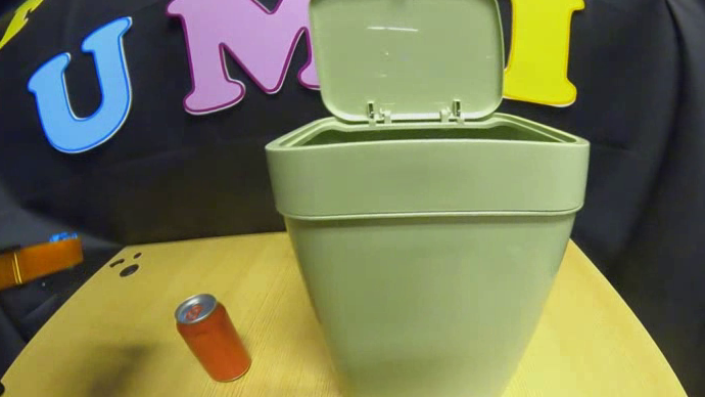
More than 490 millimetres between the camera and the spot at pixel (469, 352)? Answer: No.
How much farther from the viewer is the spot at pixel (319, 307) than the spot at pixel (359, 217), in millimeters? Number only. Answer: 45
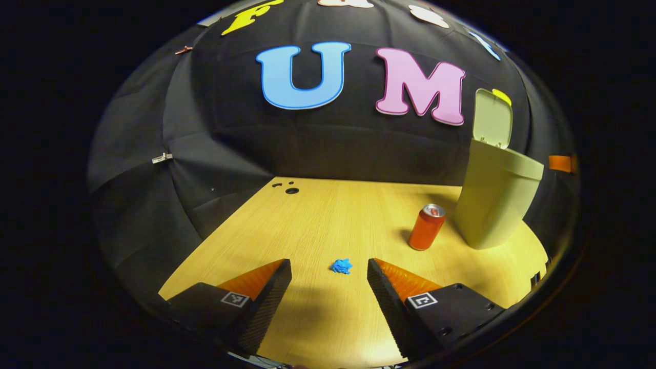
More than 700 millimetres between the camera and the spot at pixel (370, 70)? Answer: No.
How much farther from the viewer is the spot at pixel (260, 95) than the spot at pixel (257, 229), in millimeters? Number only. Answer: 60
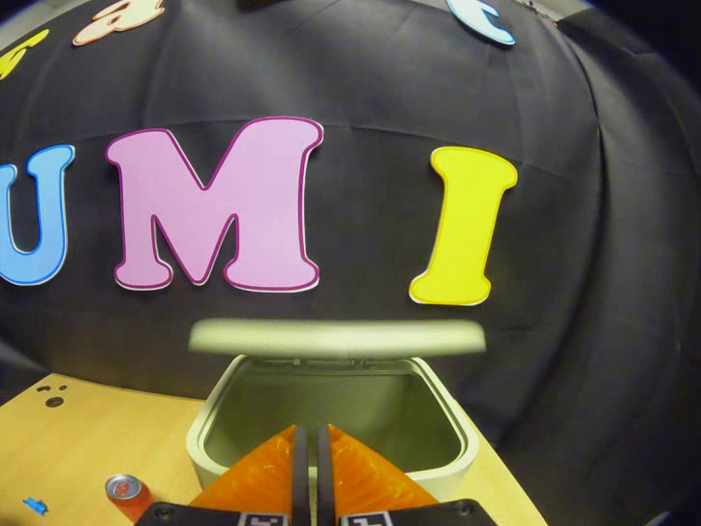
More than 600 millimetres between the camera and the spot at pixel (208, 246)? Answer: No.
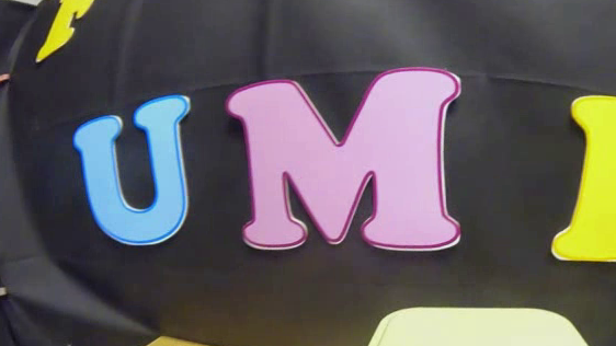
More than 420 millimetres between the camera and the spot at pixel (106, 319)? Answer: Yes.
